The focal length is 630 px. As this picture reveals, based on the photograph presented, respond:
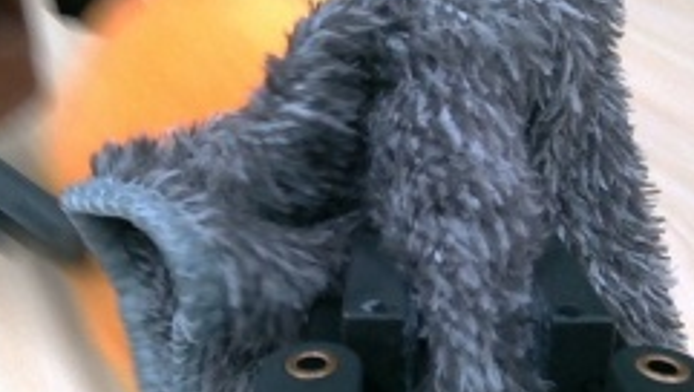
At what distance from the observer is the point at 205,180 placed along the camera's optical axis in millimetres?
91

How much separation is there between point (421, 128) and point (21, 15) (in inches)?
7.02

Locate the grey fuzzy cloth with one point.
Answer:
(470, 102)

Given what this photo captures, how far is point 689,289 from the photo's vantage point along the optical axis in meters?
0.207

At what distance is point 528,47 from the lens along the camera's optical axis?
8.6cm

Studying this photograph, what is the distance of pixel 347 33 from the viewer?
87 millimetres

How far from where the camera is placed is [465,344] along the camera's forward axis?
7.2 cm

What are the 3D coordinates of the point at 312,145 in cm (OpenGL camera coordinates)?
(-0.5, 0.7, -9.1)

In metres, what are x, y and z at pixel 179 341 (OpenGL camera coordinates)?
(-0.024, -0.021, -0.092)

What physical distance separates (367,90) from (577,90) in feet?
0.100

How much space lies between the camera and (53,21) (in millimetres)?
385

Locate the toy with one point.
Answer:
(179, 33)

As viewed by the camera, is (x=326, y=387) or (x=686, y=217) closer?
(x=326, y=387)

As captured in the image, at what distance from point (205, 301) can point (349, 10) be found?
45 mm

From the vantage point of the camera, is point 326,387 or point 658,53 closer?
point 326,387

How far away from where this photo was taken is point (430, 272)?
0.077 metres

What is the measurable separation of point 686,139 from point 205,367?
245 millimetres

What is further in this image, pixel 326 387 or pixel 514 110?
pixel 514 110

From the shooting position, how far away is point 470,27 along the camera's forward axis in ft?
0.275
